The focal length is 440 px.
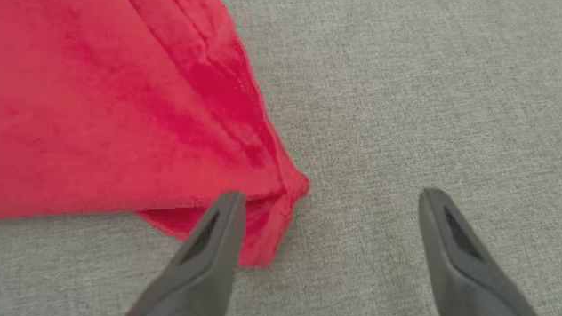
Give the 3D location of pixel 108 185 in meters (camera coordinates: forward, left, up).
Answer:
(0.155, 0.057, -0.009)

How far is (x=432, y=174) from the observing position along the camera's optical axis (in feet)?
0.554

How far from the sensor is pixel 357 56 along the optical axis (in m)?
0.205

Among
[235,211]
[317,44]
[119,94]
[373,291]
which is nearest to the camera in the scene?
[235,211]

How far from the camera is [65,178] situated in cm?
15.6

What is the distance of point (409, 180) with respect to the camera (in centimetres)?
16.8

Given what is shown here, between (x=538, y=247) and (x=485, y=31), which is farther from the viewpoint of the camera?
(x=485, y=31)

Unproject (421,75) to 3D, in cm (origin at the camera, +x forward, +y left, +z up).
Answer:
(19.8, -6.5, 3.9)

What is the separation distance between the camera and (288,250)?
156 millimetres

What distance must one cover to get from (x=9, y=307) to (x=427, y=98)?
177mm

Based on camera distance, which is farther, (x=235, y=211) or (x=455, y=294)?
(x=235, y=211)

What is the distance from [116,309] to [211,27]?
11.6 centimetres

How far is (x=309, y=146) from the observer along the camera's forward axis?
0.178 m

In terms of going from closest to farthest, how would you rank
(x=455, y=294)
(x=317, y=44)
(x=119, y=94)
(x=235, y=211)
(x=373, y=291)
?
(x=455, y=294), (x=235, y=211), (x=373, y=291), (x=119, y=94), (x=317, y=44)

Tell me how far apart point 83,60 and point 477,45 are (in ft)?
0.575

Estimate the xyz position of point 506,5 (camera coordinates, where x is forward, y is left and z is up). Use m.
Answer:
(0.229, -0.124, 0.085)

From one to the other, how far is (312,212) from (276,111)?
4.9cm

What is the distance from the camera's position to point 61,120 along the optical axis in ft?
0.541

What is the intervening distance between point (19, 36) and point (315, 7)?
12.8cm

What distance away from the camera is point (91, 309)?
150 mm

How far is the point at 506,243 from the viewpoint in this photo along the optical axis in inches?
6.04

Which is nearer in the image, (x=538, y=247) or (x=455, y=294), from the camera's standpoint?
(x=455, y=294)
